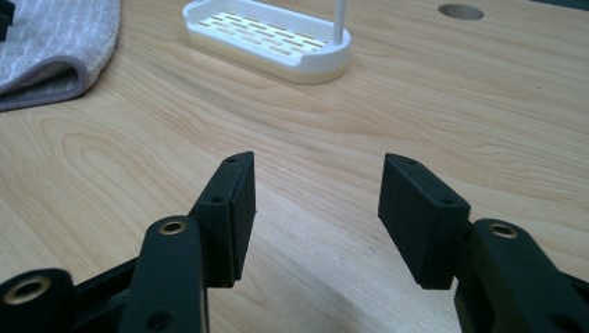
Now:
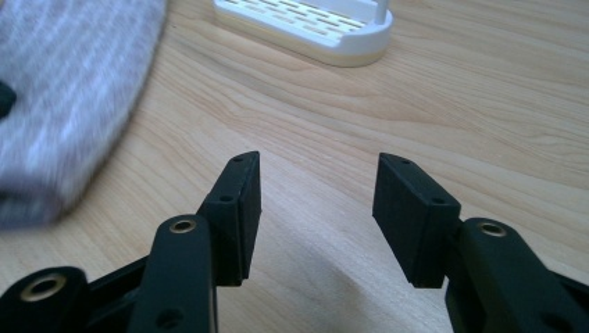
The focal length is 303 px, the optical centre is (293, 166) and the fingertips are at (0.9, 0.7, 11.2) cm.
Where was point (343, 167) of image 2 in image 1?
[297, 178]
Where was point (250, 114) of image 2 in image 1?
[213, 130]
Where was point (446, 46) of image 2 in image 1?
[404, 63]
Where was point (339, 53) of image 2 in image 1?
[302, 71]
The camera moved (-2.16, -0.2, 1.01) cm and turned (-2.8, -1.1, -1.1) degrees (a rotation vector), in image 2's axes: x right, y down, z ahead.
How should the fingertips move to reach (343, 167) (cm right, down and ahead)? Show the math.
In image 1: (297, 178)
Lens distortion: small
Without the rotation = (297, 178) rotated by (2.8, 1.1, 1.1) degrees = (303, 163)
Disparity in x = 303 - 343 = -40 px
Pixels from centre = 303 - 293 = 10 px
Depth = (focal length * move right - pixels from centre * move ahead) / disparity = (303 * (-2.16) - 10 * 1.01) / (-40) = (-654.48 - 10.1) / (-40) = -664.58 / (-40) = 16.6 cm
Right of the camera = (x - centre x) * depth / focal length = (343 - 293) * 16.6 / 303 = 2.7 cm
Down from the camera = (y - centre y) * depth / focal length = (167 - 166) * 16.6 / 303 = 0.1 cm
From the fingertips = (right, down, depth) - fingertips = (2.7, 0.1, 16.6) - (0.9, 0.7, 11.2) = (1.8, -0.6, 5.4) cm
Between the fingers? no
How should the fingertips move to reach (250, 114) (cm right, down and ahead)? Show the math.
In image 1: (213, 130)
Lens distortion: small
Without the rotation = (213, 130) rotated by (2.8, 1.1, 1.1) degrees = (219, 114)
Disparity in x = 219 - 250 = -31 px
Pixels from centre = 219 - 293 = -74 px
Depth = (focal length * move right - pixels from centre * move ahead) / disparity = (303 * (-2.16) - (-74) * 1.01) / (-31) = (-654.48 - (-74.74)) / (-31) = -579.74 / (-31) = 18.7 cm
Right of the camera = (x - centre x) * depth / focal length = (250 - 293) * 18.7 / 303 = -2.7 cm
Down from the camera = (y - centre y) * depth / focal length = (114 - 166) * 18.7 / 303 = -3.2 cm
From the fingertips = (right, down, depth) - fingertips = (-2.7, -3.2, 18.7) - (0.9, 0.7, 11.2) = (-3.6, -3.9, 7.5) cm
Between the fingers? no
